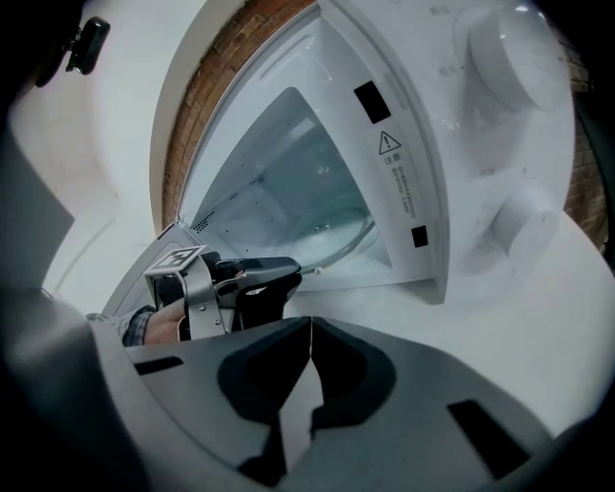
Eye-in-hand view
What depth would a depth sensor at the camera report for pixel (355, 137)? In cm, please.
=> The camera is 7.4 centimeters from pixel (355, 137).
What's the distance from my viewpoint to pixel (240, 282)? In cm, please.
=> 15.3 centimeters, roughly.
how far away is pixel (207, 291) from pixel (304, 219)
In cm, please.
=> Looks like 32.8 centimeters.
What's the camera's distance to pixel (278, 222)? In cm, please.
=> About 43.6 centimeters.
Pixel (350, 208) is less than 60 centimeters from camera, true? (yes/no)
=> Yes.
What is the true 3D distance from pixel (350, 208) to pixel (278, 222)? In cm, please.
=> Roughly 22.3 centimeters.
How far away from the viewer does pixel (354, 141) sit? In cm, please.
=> It's 7.6 centimeters away.
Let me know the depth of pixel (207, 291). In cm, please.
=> 11.7 centimeters, roughly.
